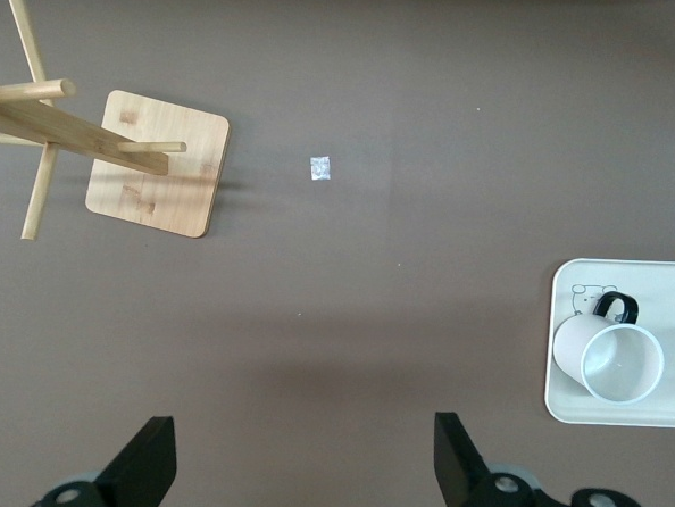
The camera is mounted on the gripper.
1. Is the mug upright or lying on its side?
Lying on its side
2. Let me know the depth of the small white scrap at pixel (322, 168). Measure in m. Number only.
0.572
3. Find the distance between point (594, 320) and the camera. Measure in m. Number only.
0.538
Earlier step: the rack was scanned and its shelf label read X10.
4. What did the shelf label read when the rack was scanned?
X10
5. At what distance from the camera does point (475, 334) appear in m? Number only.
0.581
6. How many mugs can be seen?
There is one mug.
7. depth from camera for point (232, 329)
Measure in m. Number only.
0.583
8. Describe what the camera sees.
The camera looks down on a plain grey-brown surface with a wooden peg stand on the left and a white mug with a dark handle on a pale tray at the right. A small shiny scrap lies between them, and two black gripper fingers show at the bottom edge.
